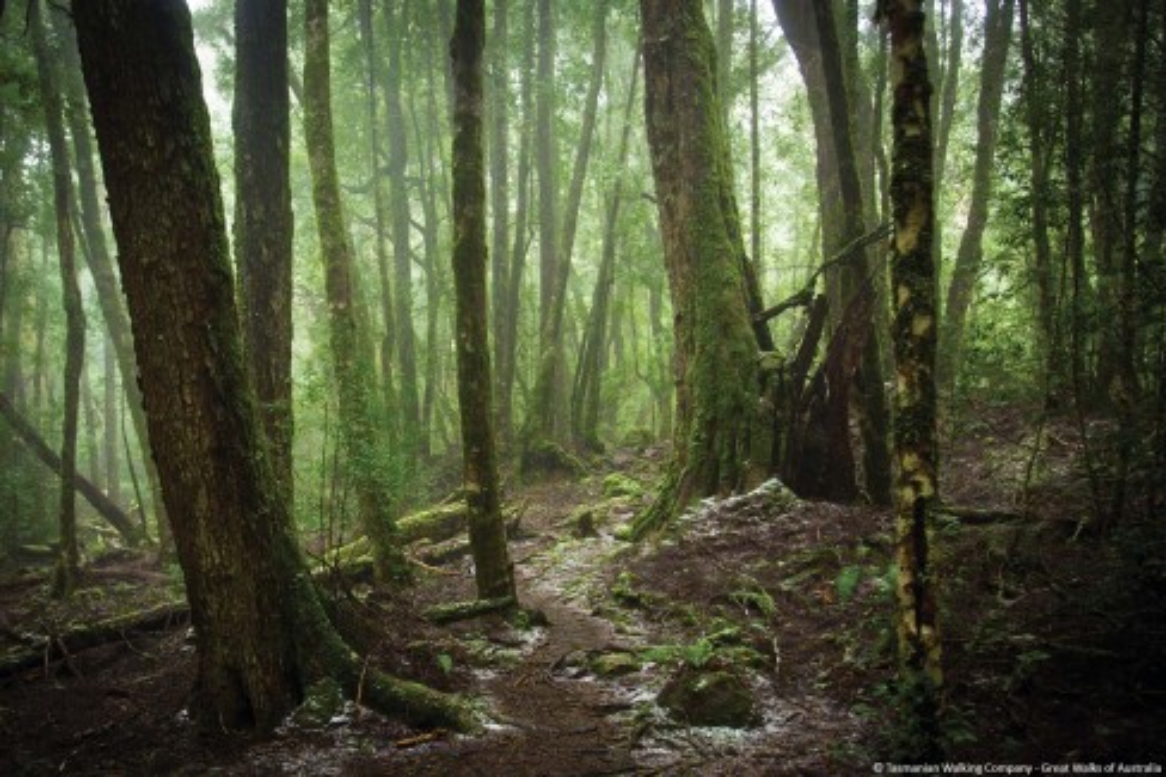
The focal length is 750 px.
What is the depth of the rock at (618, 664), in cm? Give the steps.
Edges: (590, 666), (640, 662)
Real size ≈ 37.2 cm
Size in pixels = √((640 - 590)² + (666 - 662)²) = 50 px
Distance = focal length · real size / size in pixels = 750 · 37.2 / 50 = 558.0 cm
